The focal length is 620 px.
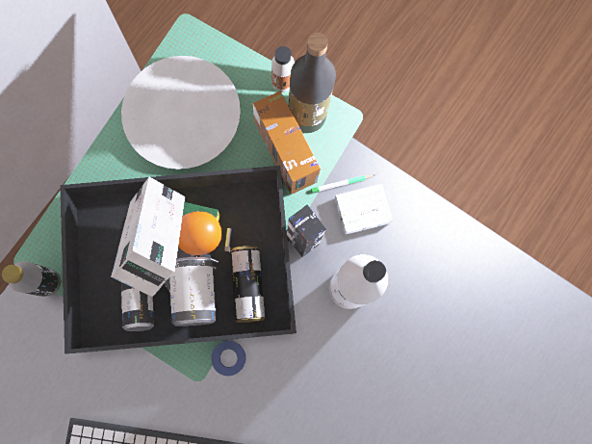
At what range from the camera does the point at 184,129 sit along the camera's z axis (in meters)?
1.193

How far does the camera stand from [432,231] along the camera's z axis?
1.176 m

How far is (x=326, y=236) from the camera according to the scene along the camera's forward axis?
1.168 m

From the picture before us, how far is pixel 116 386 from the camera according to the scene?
1103 millimetres

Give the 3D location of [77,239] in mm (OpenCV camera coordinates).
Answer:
(-413, 33, 1144)

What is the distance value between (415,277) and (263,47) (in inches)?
42.45

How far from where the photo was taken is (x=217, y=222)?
1063 millimetres

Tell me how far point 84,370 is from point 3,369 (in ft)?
0.490

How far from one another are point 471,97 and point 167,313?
1.255 metres

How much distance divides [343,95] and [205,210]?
94.0cm

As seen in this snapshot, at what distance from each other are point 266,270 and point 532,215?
1059 mm

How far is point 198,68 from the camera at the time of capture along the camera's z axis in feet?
3.959

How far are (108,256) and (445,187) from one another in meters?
1.106

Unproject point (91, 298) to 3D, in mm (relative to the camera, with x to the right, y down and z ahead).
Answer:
(-380, 142, 1127)

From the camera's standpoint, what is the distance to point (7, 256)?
179.9 cm

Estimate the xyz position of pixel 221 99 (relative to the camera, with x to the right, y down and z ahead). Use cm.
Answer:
(-14.5, -23.9, 120.1)

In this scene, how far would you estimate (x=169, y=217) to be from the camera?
103.1 centimetres

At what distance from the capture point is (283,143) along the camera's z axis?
1094 mm

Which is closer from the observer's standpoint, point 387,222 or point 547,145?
point 387,222
